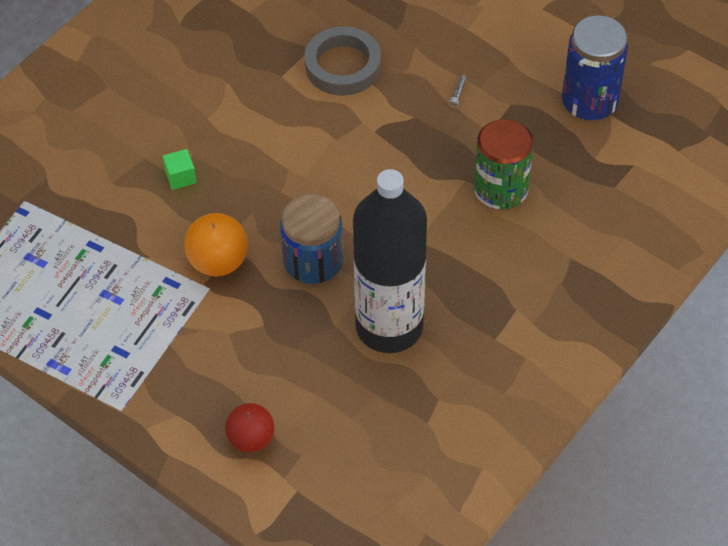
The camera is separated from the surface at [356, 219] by 210 cm.
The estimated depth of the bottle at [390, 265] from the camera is 211 cm.
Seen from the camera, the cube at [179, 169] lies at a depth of 240 cm.
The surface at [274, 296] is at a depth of 233 cm.
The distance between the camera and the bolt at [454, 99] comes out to 249 cm.
